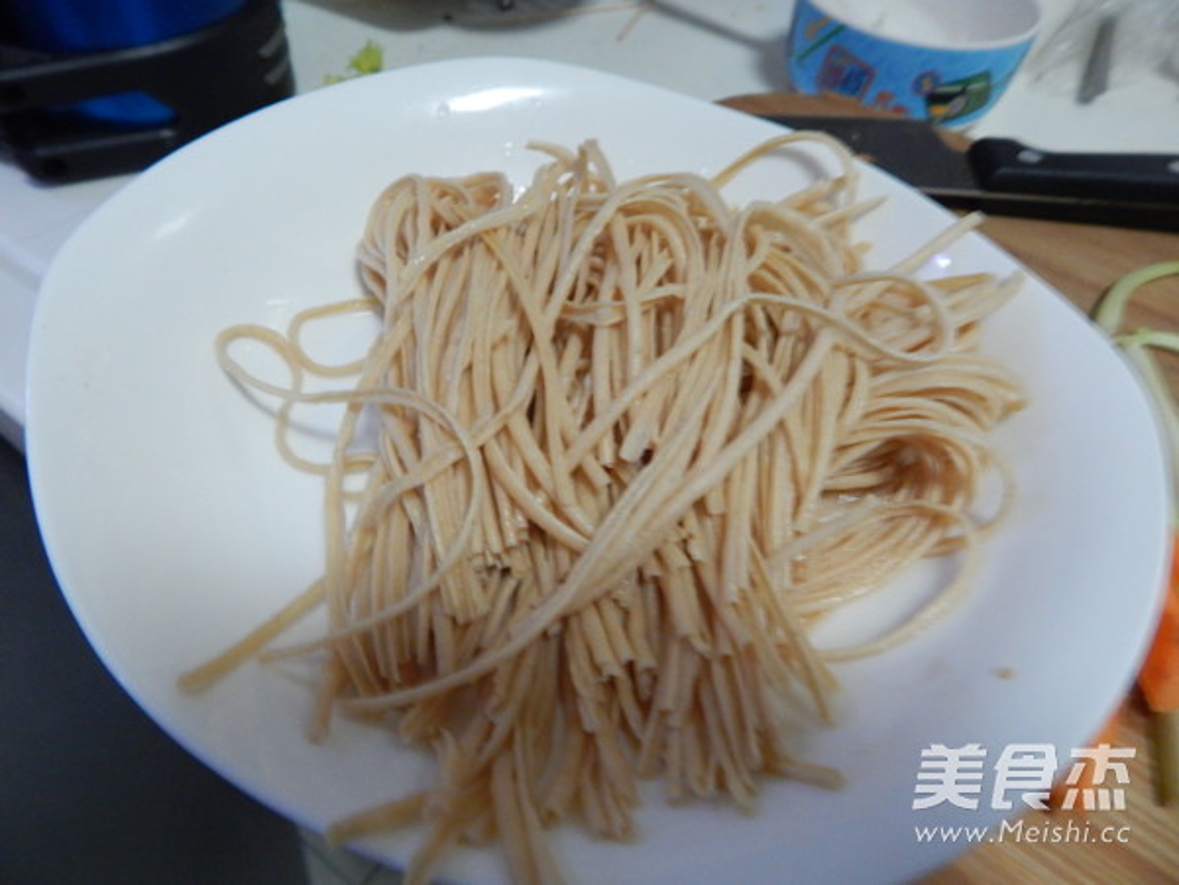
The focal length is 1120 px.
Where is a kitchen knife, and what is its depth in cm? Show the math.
Location: (1010, 174)
Edge pixels: (759, 115), (1176, 205)
Apparent span = √((1176 − 759)² + (205 − 115)²) = 427 px
Physical span ≈ 22.0 cm
Depth = focal length × physical span ÷ apparent span = 1120 × 22.0 ÷ 427 = 57.7 cm
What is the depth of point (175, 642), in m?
0.37
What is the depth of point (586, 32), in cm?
73.2
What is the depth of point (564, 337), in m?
0.47
